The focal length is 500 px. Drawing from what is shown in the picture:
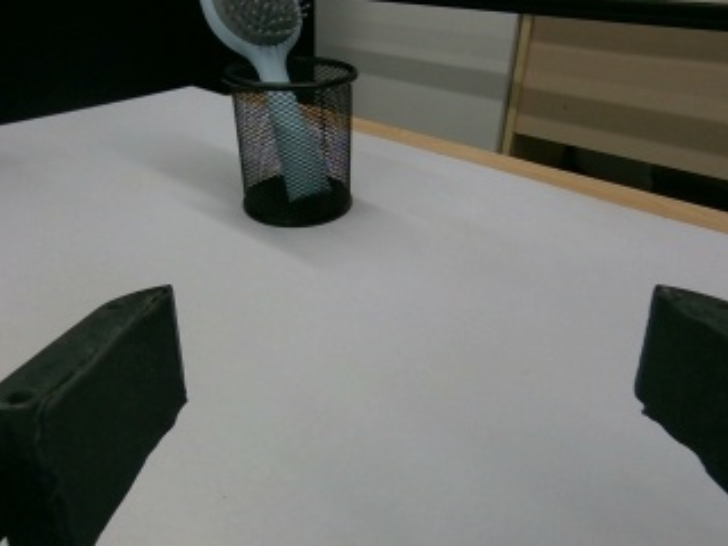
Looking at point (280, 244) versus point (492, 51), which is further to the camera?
point (492, 51)

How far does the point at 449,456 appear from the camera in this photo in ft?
0.63

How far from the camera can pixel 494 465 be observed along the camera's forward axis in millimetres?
189

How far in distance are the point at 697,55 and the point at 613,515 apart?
1317 millimetres

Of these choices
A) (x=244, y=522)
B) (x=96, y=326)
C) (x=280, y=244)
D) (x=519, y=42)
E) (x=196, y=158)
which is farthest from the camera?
(x=519, y=42)

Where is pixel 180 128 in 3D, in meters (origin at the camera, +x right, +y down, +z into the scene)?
(-0.196, -0.155, 0.530)

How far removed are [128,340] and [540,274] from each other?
27.2 cm

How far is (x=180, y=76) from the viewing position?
121.8 cm

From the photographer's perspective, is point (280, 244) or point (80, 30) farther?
point (80, 30)

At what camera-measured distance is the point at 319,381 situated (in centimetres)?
22.5

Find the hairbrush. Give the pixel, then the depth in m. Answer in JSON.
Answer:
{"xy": [267, 28], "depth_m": 0.332}

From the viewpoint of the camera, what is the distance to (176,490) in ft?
0.58

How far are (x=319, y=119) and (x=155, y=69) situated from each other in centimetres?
103.0

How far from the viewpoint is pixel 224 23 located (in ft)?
1.07

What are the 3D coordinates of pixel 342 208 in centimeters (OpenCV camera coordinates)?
(-1.5, -4.7, 35.9)

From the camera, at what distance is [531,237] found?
13.40 inches

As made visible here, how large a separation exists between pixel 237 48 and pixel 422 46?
4.382 feet

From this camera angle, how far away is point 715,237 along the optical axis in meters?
0.34
